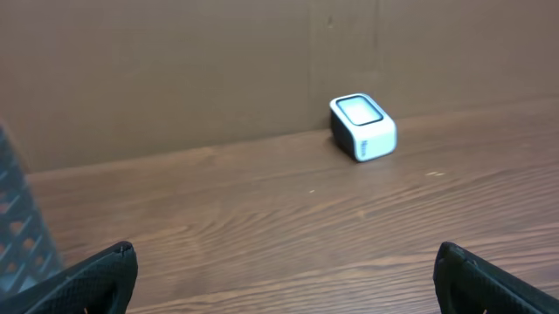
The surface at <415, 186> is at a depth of 18.0 inches.
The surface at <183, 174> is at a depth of 21.6 inches.
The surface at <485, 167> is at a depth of 19.2 inches.
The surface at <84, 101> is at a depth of 23.2 inches.
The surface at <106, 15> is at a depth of 20.4 inches.
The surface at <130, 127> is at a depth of 24.7 inches.
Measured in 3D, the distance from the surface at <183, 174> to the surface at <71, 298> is 19.7 inches.
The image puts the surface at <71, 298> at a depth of 2.6 inches.
